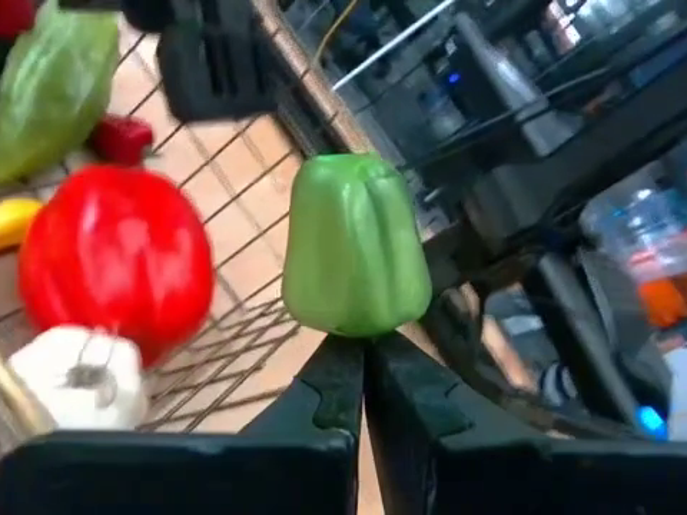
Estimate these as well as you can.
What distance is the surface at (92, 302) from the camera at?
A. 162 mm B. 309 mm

A

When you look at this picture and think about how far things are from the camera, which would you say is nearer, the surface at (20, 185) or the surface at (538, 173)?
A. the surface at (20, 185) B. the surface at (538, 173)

A

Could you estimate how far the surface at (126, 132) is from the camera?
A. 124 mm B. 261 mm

B

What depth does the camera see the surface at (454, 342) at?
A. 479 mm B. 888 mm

A

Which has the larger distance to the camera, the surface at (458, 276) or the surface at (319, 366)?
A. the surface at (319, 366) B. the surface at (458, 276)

B

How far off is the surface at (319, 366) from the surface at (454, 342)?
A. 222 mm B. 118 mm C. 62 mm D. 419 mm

D

